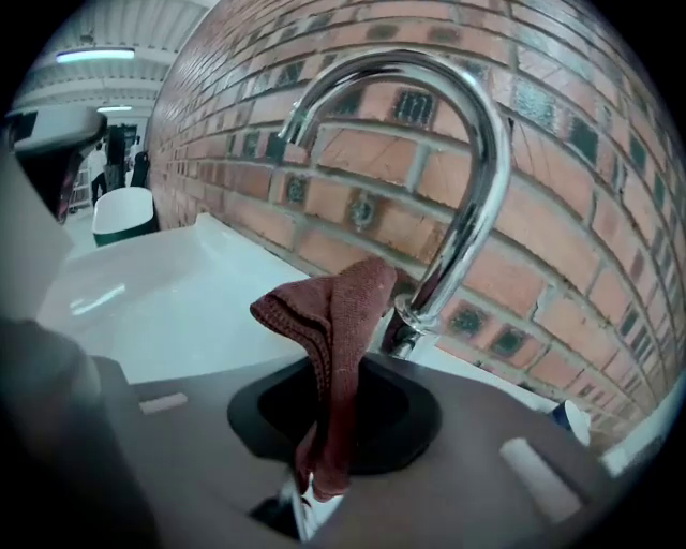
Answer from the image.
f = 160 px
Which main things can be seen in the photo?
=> Faucet, cloth, white basins, brick wall, ceiling lights, people
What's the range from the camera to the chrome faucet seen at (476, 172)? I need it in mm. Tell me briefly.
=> Estimated at 61 mm.
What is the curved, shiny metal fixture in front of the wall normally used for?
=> It is normally used to supply running water and control its flow.
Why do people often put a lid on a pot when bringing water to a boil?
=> A lid traps heat and steam, so the water boils sooner.
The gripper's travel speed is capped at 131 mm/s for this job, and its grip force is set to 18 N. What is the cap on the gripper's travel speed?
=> 131 mm/s
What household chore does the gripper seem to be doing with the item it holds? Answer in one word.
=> Cleaning
